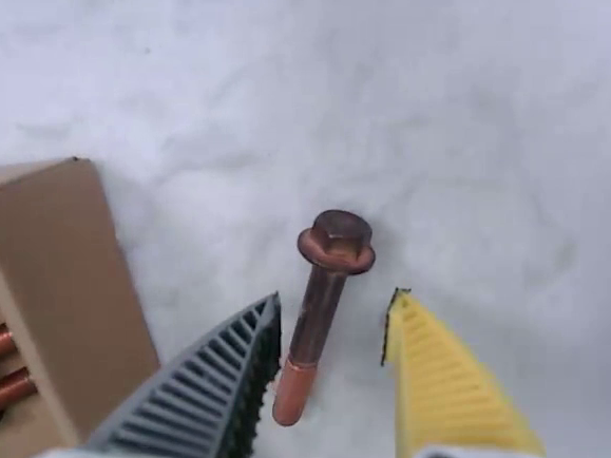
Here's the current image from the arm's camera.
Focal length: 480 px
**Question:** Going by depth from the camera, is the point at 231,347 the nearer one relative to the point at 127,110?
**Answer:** Yes.

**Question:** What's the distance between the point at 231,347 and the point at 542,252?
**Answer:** 9.3 centimeters.

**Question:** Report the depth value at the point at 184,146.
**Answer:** 14.3 centimeters.

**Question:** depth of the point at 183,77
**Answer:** 13.7 centimeters.

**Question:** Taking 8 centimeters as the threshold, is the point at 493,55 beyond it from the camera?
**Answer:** Yes.

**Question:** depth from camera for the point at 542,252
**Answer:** 13.8 centimeters.

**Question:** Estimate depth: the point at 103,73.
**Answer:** 13.9 centimeters.

